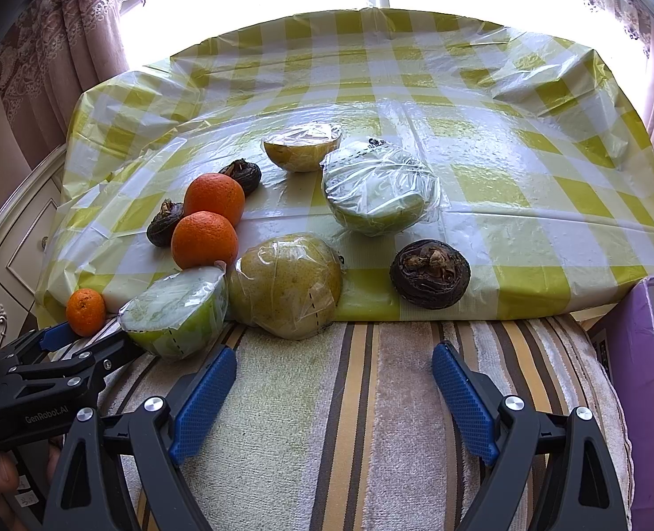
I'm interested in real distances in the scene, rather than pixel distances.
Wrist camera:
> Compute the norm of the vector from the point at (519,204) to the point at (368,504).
About 21.0 cm, straight-line.
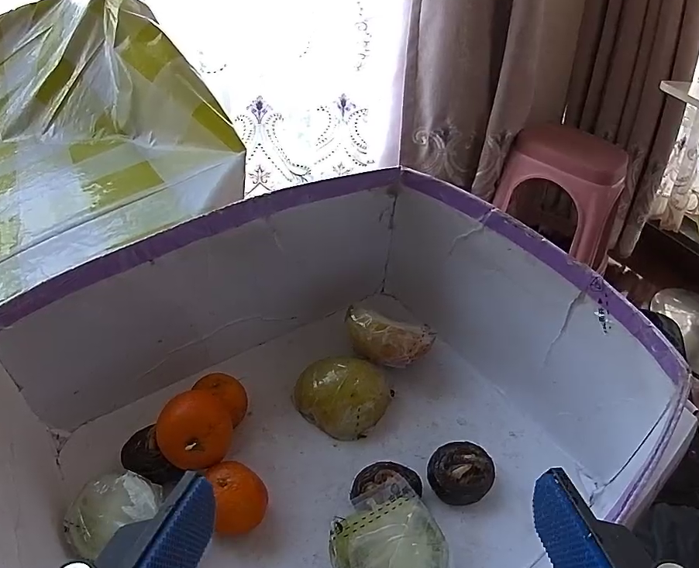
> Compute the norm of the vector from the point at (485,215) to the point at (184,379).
About 23.3 cm, straight-line.
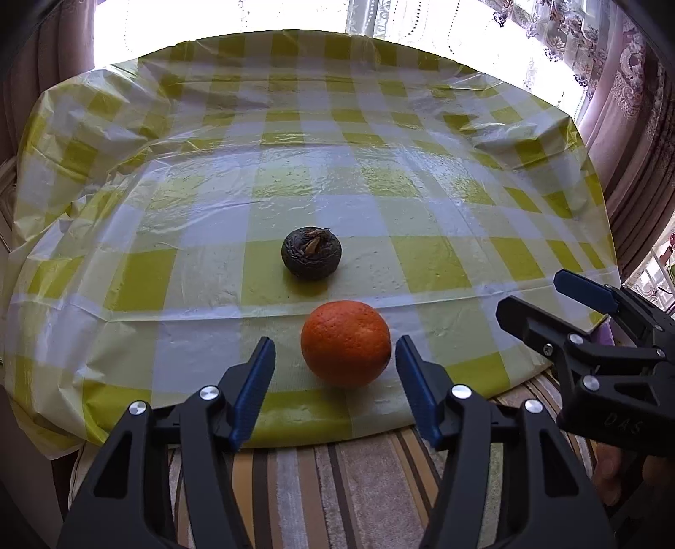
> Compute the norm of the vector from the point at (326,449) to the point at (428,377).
About 7.3 cm, straight-line.
